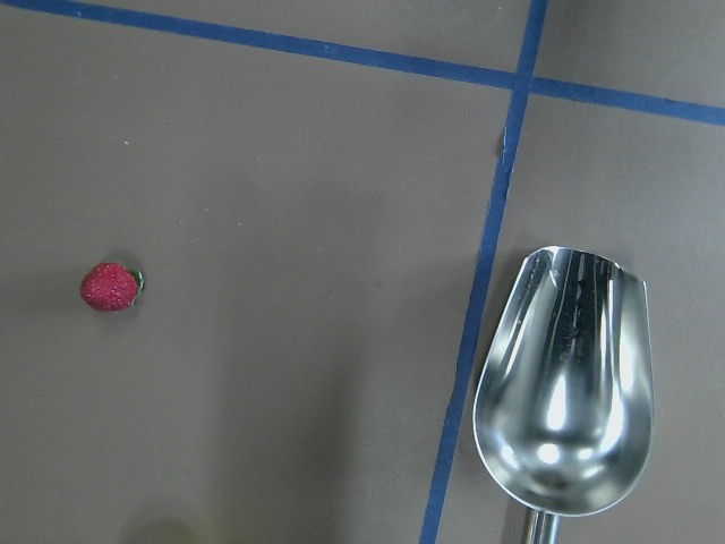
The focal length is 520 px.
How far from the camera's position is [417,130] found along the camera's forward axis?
32.3 cm

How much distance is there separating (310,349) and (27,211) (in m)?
0.209

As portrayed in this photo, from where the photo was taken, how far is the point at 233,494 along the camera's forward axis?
0.341 metres

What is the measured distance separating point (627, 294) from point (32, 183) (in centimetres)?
38.1

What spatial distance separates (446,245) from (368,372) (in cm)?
9.4

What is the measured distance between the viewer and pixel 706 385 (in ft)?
1.038

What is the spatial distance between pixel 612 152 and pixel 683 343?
124 millimetres

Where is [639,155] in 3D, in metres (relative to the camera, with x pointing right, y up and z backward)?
(0.165, 0.069, -0.314)

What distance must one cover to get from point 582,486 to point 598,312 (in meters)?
0.098

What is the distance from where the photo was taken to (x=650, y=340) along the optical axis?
1.042ft

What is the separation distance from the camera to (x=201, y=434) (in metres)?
0.342

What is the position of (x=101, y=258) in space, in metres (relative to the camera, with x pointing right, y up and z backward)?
(-0.172, 0.007, -0.342)

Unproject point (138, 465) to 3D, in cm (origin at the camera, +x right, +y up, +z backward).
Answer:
(-14.9, -12.9, -34.6)

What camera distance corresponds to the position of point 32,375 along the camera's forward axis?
34.9cm

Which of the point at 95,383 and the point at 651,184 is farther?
the point at 95,383

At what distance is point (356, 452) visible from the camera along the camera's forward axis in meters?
0.334

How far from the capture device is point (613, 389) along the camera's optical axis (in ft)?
0.992

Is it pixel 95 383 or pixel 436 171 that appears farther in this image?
pixel 95 383

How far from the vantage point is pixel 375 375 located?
0.331 meters

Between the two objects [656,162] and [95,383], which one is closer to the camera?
[656,162]

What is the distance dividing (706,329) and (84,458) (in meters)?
0.404
